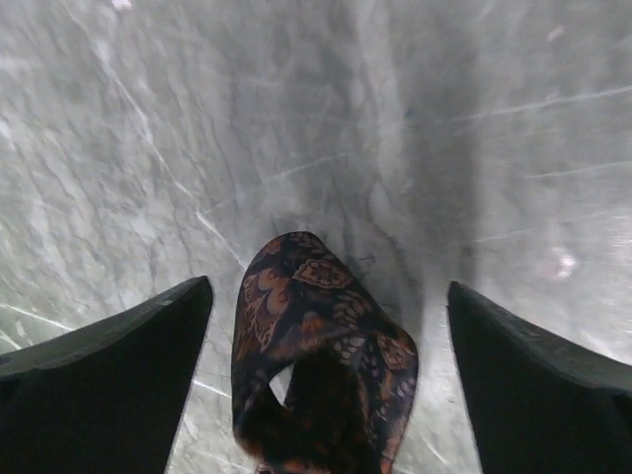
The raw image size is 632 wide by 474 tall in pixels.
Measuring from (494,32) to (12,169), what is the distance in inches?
8.29

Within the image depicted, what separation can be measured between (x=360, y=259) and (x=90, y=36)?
13.7 centimetres

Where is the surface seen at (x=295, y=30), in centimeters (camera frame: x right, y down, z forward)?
(-0.7, -7.1, 14.7)

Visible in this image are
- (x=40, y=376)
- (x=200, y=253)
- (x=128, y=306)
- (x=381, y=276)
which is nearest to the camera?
(x=40, y=376)

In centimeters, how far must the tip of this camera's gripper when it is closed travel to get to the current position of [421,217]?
4.3

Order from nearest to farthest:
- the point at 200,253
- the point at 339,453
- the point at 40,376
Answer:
the point at 40,376
the point at 339,453
the point at 200,253

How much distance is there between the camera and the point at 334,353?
132 millimetres

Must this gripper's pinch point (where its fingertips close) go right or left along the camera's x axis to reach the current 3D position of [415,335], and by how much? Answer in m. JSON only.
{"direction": "right", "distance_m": 0.035}

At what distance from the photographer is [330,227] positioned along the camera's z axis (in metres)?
0.165

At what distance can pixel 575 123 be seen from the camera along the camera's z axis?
0.129m

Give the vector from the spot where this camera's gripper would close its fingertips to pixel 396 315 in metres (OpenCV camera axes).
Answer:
(0.028, 0.013, 0.018)

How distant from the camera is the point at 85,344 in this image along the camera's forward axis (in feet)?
0.294

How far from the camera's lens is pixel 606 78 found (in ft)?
0.404

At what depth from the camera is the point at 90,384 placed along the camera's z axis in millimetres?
82

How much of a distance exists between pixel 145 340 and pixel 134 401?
14 mm

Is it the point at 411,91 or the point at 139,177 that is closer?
the point at 411,91

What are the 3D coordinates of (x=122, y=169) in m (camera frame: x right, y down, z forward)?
(-0.081, -0.029, 0.185)

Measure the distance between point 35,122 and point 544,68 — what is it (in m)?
0.203

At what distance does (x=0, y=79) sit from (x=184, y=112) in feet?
0.289

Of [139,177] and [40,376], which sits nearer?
[40,376]

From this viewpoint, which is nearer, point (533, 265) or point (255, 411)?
point (255, 411)

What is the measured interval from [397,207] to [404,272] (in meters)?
0.025

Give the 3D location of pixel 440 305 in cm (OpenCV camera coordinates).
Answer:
(4.8, 2.6, 16.1)

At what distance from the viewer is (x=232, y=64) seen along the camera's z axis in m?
0.157

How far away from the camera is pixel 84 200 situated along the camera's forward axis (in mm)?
197

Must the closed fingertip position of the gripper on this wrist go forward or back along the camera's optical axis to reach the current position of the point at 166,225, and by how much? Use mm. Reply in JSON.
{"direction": "forward", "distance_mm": 38}

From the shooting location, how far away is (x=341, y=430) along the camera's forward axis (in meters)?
0.120
